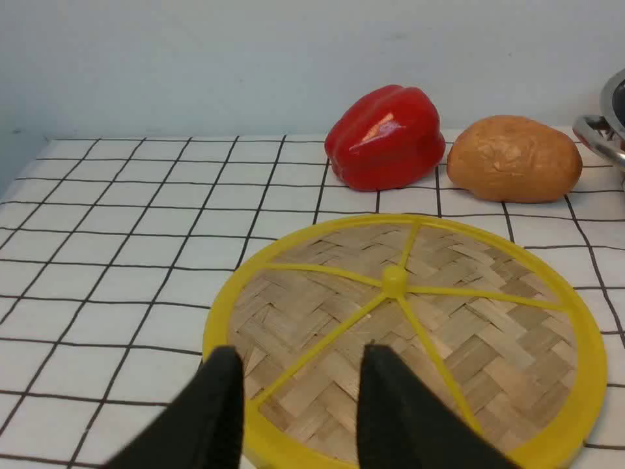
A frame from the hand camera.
Check whether the distance from the camera to pixel (x=361, y=274) is below 30 inches.
yes
how much further is pixel (x=323, y=29) than pixel (x=605, y=438) from the cam
8.8 inches
Checking: how far is pixel (x=197, y=410) from my camera right now?
3.4 inches
Give me the depth of pixel (x=308, y=408).
11.6 inches
More than 30 inches between the camera and pixel (x=200, y=300)?
no
Give an estimate of the distance between pixel (x=605, y=438) and pixel (x=361, y=274).
6.2 inches
